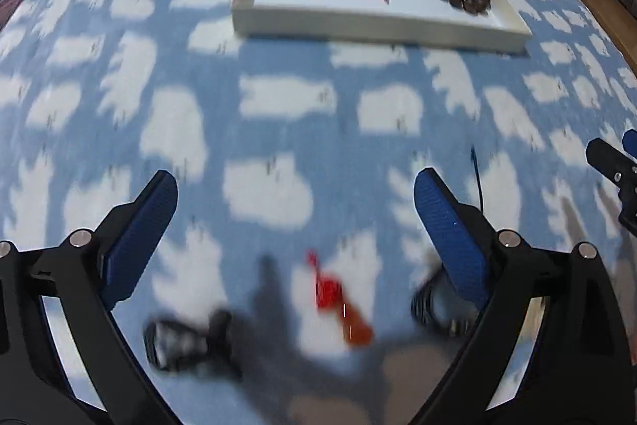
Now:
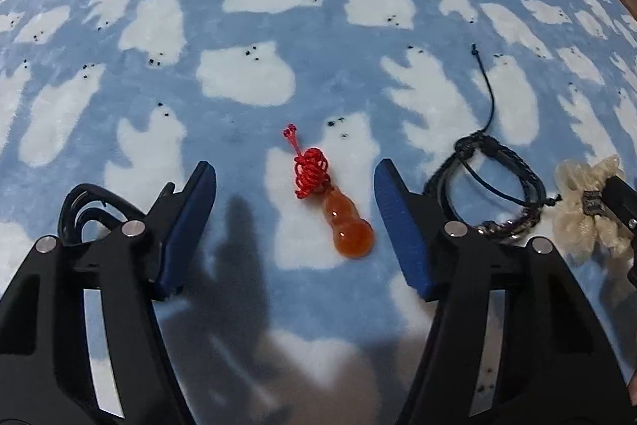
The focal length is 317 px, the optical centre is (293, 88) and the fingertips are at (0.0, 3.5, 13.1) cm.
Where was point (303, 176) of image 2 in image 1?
[323, 296]
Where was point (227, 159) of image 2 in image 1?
[259, 278]
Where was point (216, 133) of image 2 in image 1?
[248, 254]
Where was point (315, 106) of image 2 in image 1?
[331, 226]
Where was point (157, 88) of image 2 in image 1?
[188, 205]
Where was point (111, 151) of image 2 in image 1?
[155, 270]
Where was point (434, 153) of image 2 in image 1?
[425, 265]
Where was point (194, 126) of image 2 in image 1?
[228, 246]
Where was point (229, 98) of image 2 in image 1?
[257, 218]
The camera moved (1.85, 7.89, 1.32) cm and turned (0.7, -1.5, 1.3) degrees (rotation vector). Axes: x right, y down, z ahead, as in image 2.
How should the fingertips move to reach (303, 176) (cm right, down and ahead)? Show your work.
Same point in image 1: (323, 296)
Lens distortion: too large to triangulate
Estimated depth ≈ 12.8 cm
Right of the camera = (x − centre x) × depth ÷ focal length = (303 − 293) × 12.8 ÷ 317 = 0.4 cm
Down from the camera = (y − centre y) × depth ÷ focal length = (176 − 88) × 12.8 ÷ 317 = 3.6 cm
From the fingertips = (right, down, depth) − fingertips = (0.4, 3.6, 12.8) − (0.0, 3.5, 13.1) = (0.4, 0.1, -0.3) cm
Would closing now pinch that exact spot? yes
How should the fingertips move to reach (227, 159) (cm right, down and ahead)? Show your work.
Same point in image 1: (259, 278)
Lens distortion: too large to triangulate
Estimated depth ≈ 14.7 cm
Right of the camera ≈ -3.2 cm
Down from the camera ≈ 3.4 cm
From the fingertips = (right, down, depth) − fingertips = (-3.2, 3.4, 14.7) − (0.0, 3.5, 13.1) = (-3.2, -0.1, 1.6) cm
Would closing now pinch that exact spot? no
